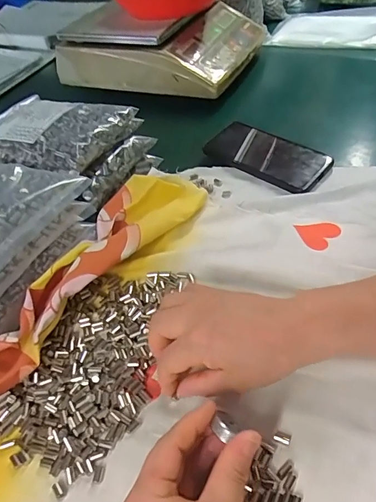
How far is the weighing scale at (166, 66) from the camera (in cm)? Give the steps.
Edge pixels: (62, 84), (266, 30)
Physical size ~ 40.1 cm
Size in pixels = sqrt((266 - 62)**2 + (84 - 30)**2) = 211 px
Focal length ~ 390 px
Depth = focal length * physical size / size in pixels = 390 * 40.1 / 211 = 74.1 cm
